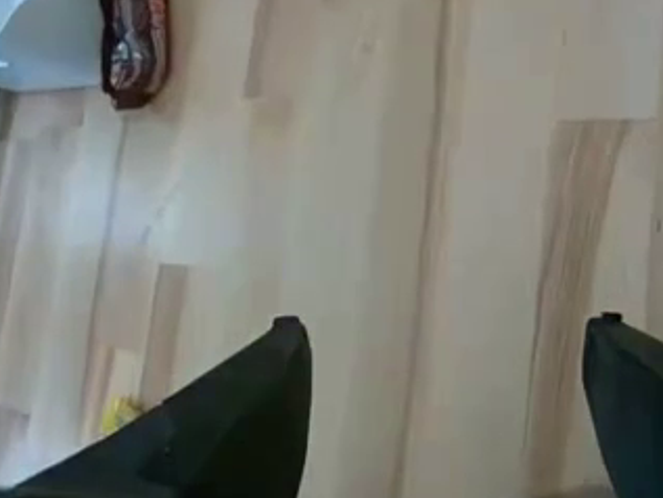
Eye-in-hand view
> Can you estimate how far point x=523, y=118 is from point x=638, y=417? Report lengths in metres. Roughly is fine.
It's about 0.23 metres.
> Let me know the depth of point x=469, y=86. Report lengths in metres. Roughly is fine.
It's 0.31 metres away.
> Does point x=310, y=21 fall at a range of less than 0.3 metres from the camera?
Nope.
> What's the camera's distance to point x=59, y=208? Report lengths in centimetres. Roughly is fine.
Its depth is about 45 centimetres.
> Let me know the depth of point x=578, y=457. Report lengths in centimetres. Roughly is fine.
It's roughly 26 centimetres from the lens.
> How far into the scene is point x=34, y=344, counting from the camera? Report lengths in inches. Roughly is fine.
Point x=34, y=344 sits about 17 inches away.
